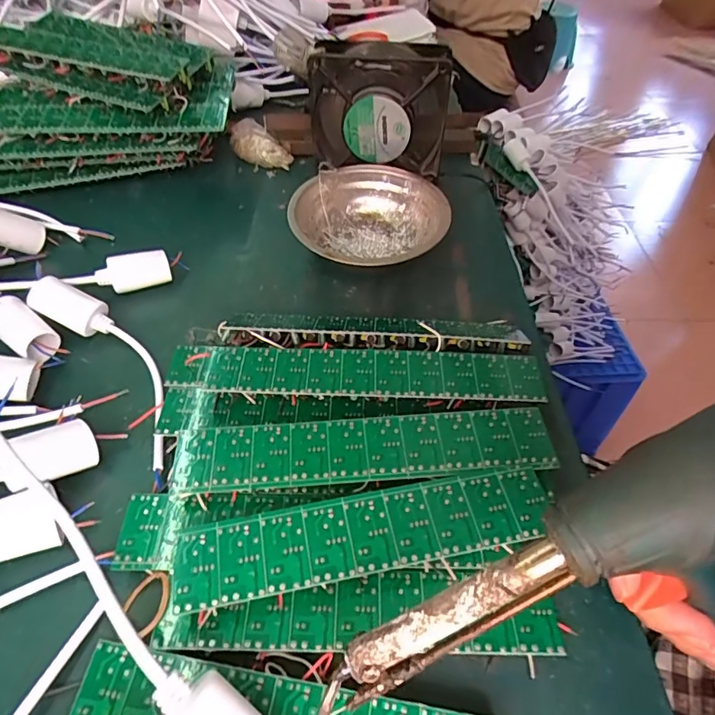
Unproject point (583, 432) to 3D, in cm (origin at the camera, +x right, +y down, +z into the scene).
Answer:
(47.3, 15.7, 105.3)

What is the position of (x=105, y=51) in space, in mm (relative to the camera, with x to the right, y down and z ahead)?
(-228, -277, 455)

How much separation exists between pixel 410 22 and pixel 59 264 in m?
0.597

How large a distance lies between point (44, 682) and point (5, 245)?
13.01 inches

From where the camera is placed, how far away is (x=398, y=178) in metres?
0.447

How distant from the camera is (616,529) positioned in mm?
167

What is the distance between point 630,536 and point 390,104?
0.391 metres

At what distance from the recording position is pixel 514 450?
0.902 feet

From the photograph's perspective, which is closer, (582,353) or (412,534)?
(412,534)

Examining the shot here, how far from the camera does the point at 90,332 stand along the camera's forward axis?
359 mm

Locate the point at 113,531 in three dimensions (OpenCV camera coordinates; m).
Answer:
(-0.132, 0.094, 0.272)

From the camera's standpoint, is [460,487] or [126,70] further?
[126,70]

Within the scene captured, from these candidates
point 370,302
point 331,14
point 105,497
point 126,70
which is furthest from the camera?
point 331,14

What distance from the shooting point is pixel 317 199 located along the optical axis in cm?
43.9

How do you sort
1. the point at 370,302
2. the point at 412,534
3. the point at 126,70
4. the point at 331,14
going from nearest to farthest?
the point at 412,534
the point at 370,302
the point at 126,70
the point at 331,14

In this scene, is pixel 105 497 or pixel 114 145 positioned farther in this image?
pixel 114 145

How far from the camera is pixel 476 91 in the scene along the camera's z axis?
3.851 feet

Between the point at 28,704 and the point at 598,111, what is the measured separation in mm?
2827

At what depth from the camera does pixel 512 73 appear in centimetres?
117.5

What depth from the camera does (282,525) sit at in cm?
24.3

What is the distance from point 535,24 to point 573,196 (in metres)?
0.420

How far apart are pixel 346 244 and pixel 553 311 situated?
605 millimetres

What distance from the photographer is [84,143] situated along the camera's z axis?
1.500 feet
